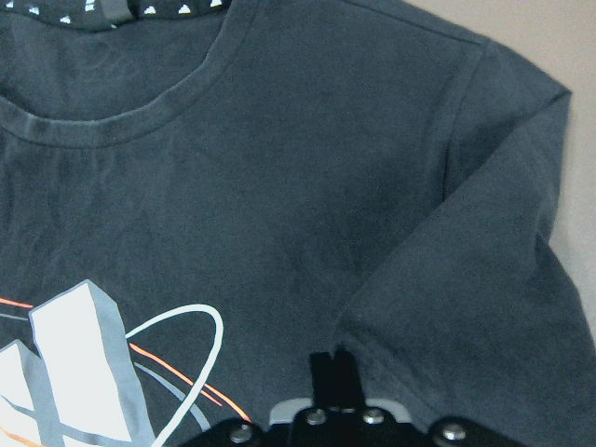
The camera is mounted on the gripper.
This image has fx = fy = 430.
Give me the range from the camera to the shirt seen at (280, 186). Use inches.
9.3
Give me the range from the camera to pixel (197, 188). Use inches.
9.6
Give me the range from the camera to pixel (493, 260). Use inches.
7.8
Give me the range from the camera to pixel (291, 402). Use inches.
4.9
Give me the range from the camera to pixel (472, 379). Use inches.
7.5
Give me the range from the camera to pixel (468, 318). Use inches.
7.7
